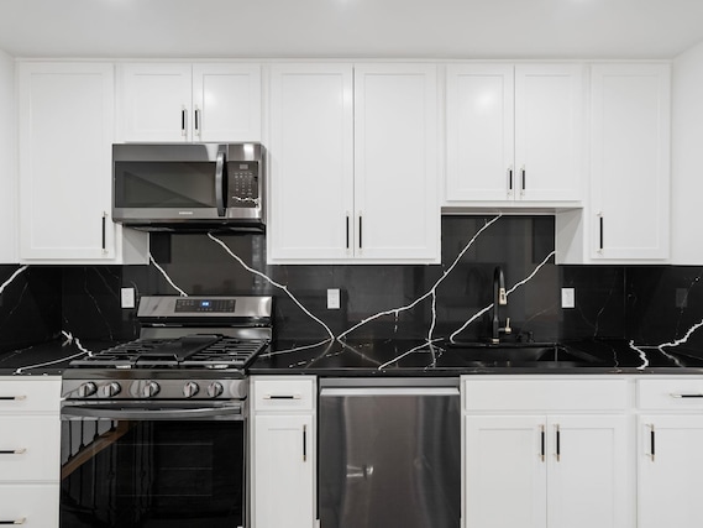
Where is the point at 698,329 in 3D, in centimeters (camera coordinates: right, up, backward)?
(165, -31, -238)

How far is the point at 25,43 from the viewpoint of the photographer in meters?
2.37

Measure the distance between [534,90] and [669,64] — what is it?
27.7 inches

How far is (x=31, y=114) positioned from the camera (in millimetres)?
2492

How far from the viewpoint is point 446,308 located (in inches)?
114

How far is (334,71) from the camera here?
2515mm

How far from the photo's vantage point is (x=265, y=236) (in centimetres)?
290

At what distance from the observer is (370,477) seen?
2145 mm

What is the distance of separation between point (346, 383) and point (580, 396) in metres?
1.03

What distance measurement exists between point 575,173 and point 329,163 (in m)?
1.25

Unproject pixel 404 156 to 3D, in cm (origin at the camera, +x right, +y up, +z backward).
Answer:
(27, 54, -252)

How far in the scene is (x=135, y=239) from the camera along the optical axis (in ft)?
8.85

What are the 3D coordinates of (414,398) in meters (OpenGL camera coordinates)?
(0.27, -0.58, -2.16)

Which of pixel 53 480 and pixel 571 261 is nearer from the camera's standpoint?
pixel 53 480

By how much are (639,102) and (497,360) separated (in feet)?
4.91

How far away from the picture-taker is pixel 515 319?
2.91 metres

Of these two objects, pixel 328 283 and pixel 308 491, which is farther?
pixel 328 283

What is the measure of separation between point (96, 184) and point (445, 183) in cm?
176

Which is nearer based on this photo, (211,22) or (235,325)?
(211,22)

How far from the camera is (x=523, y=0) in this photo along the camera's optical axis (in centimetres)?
201

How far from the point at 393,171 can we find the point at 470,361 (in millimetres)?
1009
